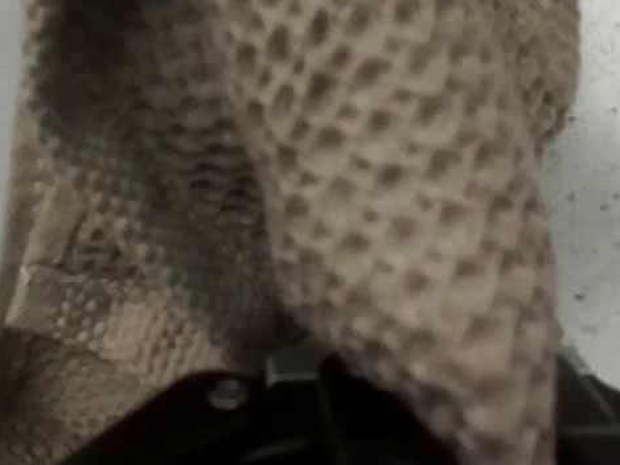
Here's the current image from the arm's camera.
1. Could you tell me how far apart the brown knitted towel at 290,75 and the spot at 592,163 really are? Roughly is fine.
Around 17 cm.
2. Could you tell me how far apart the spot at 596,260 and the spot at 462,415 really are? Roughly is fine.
Around 17 cm.
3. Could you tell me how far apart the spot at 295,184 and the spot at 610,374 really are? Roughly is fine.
Around 18 cm.
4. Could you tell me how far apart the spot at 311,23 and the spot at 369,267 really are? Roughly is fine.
Around 3 cm.
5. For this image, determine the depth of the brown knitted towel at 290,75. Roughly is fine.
Around 11 cm.
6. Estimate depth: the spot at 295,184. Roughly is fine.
Around 11 cm.
